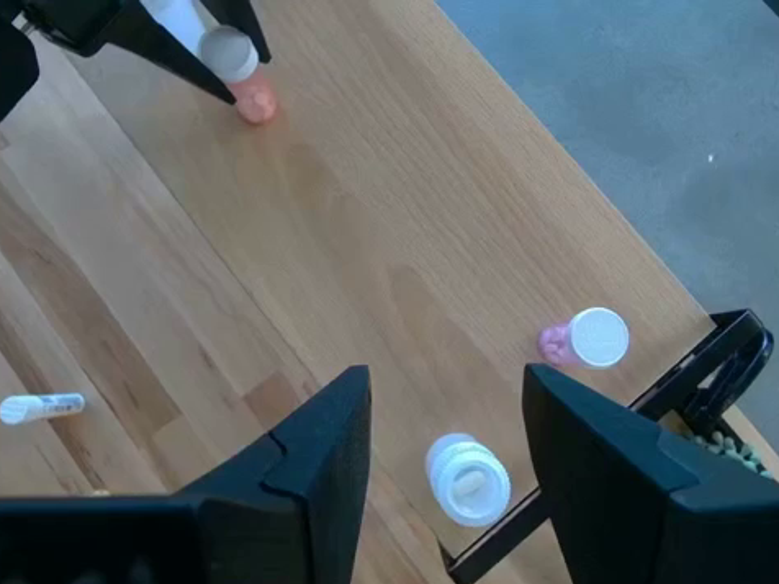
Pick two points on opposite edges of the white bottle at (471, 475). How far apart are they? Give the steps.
True span ≈ 3.3 cm
Edge pixels: (440, 507), (494, 453)
Span in pixels = √((494 − 440)² + (507 − 453)²) = 76 px
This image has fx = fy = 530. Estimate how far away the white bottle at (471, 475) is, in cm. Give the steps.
Distance from the camera = focal length × true span ÷ span in pixels = 530 × 3.3 ÷ 76 = 23.0 cm
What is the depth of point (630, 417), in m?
0.080
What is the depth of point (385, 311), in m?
0.295
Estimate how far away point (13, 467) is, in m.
0.411
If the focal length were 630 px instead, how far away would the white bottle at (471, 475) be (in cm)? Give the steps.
Distance from the camera = focal length × true span ÷ span in pixels = 630 × 3.3 ÷ 76 = 27.4 cm
